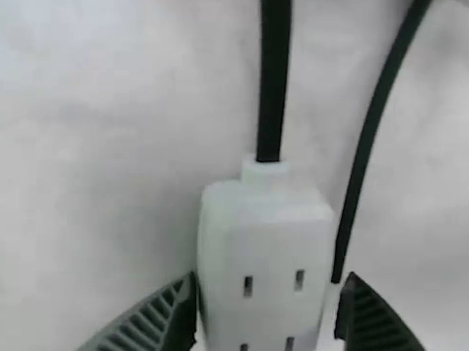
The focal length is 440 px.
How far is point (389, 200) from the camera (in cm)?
13.2
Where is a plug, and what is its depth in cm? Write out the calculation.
Pixel: (266, 224)
Endpoints: (197, 265), (330, 265)
Apparent span = 330 − 197 = 133 px
Physical span ≈ 3.4 cm
Distance from the camera = focal length × physical span / apparent span = 440 × 3.4 / 133 = 11.2 cm
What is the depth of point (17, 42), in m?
0.088
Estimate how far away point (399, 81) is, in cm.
10.9
